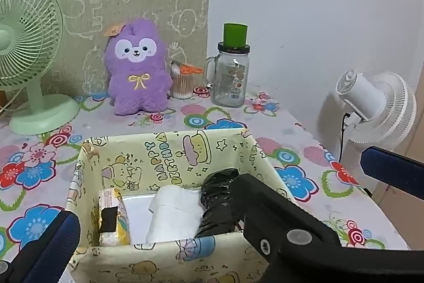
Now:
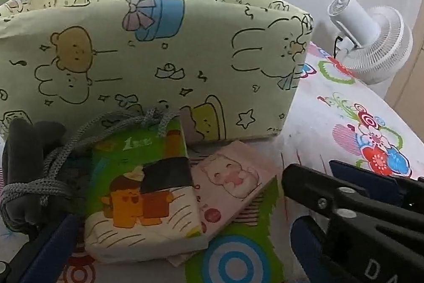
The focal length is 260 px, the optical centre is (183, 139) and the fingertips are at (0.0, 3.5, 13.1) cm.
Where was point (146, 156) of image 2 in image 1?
out of view
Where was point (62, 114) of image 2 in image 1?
out of view
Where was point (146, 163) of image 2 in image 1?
out of view
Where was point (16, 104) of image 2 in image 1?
out of view
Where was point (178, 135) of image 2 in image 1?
out of view
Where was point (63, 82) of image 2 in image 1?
[135, 278]
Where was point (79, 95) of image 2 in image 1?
[145, 281]
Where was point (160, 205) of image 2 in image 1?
out of view
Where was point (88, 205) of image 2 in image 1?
out of view
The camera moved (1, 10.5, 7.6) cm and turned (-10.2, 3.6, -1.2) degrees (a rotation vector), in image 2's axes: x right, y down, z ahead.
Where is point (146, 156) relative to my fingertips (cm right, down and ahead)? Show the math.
In image 1: out of view, so can't triangulate
Estimated depth ~ 13.0 cm
Right of the camera = (x - centre x) * depth / focal length = (146 - 183) * 13.0 / 260 = -1.9 cm
Down from the camera = (y - centre y) * depth / focal length = (156 - 139) * 13.0 / 260 = 0.8 cm
Offset = (right, down, depth) - fingertips = (-1.9, 0.8, 13.0) - (0.0, 3.5, 13.1) = (-1.9, -2.7, -0.1) cm
Would closing now pinch that exact spot? no
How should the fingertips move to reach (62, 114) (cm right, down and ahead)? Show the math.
In image 1: out of view, so can't triangulate
Estimated depth ~ 13.4 cm
Right of the camera ~ -6.8 cm
Down from the camera ~ -1.4 cm
Offset = (right, down, depth) - fingertips = (-6.8, -1.4, 13.4) - (0.0, 3.5, 13.1) = (-6.8, -4.9, 0.3) cm
Would closing now pinch that exact spot? no
